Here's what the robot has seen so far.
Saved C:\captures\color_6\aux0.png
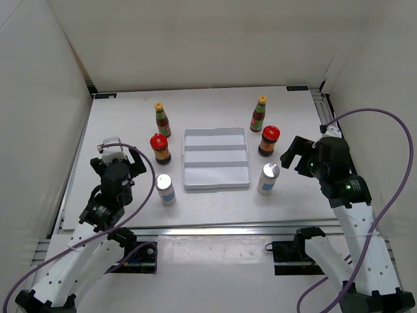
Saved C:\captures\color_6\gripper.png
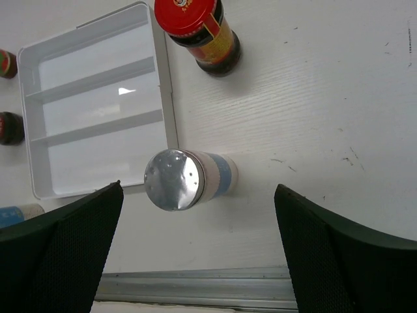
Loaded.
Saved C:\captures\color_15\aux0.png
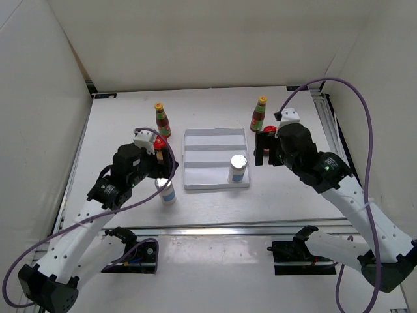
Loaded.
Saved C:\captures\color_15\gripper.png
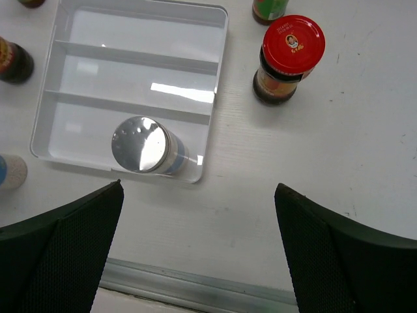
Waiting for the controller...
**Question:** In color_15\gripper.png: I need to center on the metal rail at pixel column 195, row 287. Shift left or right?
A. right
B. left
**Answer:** B

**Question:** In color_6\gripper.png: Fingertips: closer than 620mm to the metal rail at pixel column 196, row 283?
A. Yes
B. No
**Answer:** A

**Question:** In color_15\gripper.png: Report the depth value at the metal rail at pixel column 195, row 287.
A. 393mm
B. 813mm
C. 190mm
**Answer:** A

